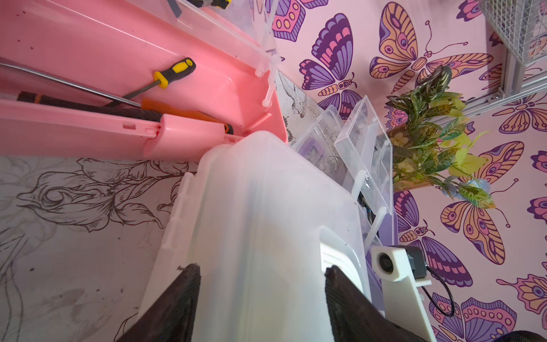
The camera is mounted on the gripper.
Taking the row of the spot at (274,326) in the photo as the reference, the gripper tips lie above it.
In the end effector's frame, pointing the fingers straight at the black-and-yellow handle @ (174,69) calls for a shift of 10.6 cm to the left and 8.2 cm up.
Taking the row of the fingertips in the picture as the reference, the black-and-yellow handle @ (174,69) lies above it.
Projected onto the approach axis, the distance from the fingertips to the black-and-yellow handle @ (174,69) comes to 18.8 cm.
